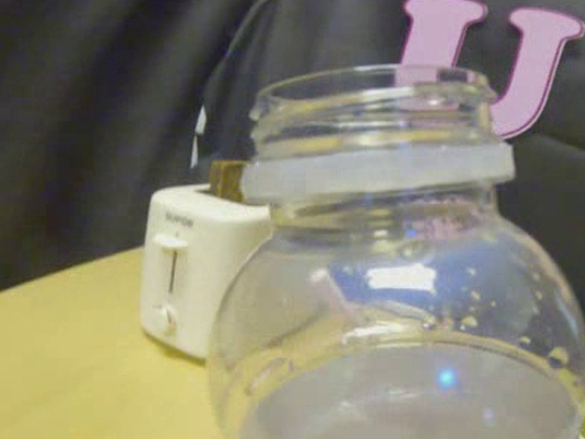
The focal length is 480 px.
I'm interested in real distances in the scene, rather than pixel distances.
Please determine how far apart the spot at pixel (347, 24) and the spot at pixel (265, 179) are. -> 91.1 centimeters
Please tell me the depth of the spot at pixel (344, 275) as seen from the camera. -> 6.9 centimeters
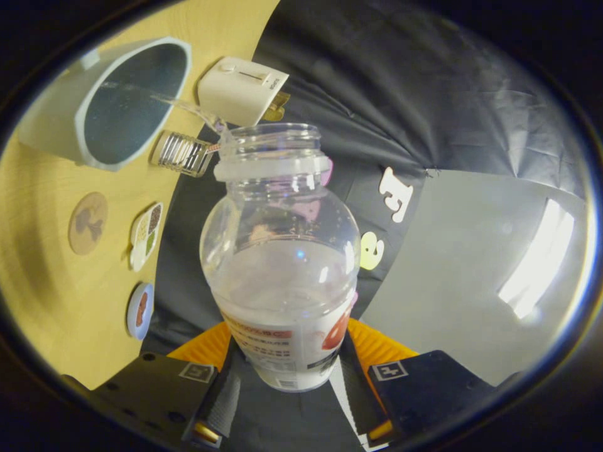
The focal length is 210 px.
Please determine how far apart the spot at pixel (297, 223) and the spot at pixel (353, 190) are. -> 102.6 centimeters
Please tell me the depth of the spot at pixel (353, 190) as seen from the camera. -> 103.5 centimeters
